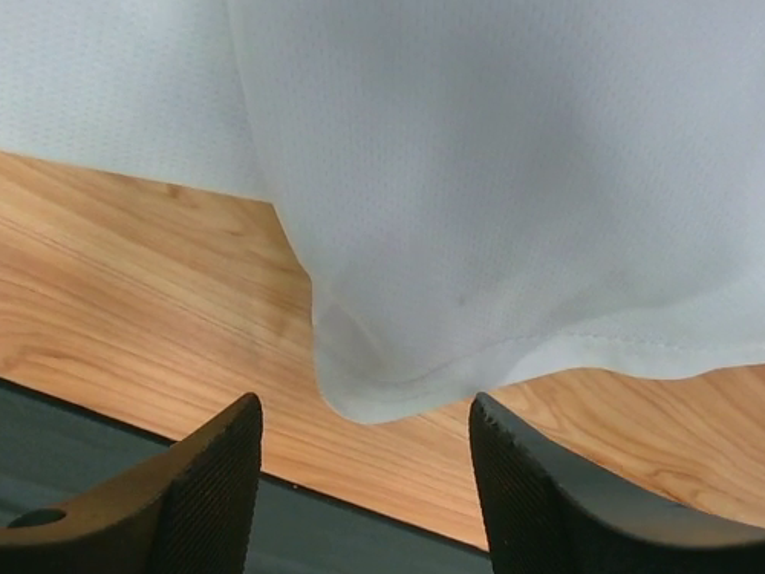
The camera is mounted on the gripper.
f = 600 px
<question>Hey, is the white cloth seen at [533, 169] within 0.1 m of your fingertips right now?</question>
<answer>yes</answer>
